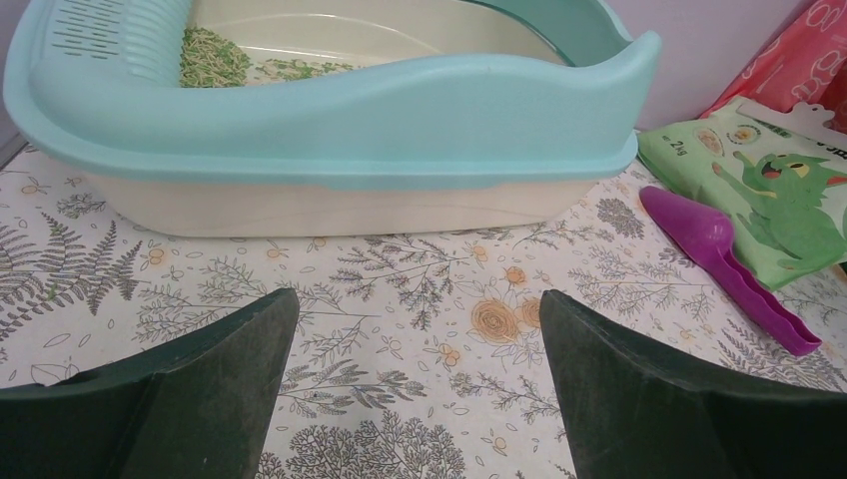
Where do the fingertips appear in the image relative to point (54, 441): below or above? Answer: above
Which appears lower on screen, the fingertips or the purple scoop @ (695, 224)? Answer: the fingertips
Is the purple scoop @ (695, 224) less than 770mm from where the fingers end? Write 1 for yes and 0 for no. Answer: 1
